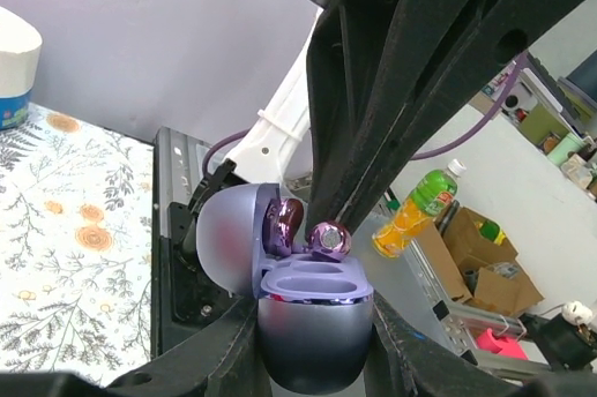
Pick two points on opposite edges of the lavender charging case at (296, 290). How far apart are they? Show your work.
True size ≈ 6.0 cm
Endpoints: (232, 187), (353, 380)
Size in pixels = sqrt((353 - 232)^2 + (380 - 187)^2) = 228 px
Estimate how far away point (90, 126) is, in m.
0.645
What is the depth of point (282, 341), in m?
0.101
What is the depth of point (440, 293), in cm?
89.9
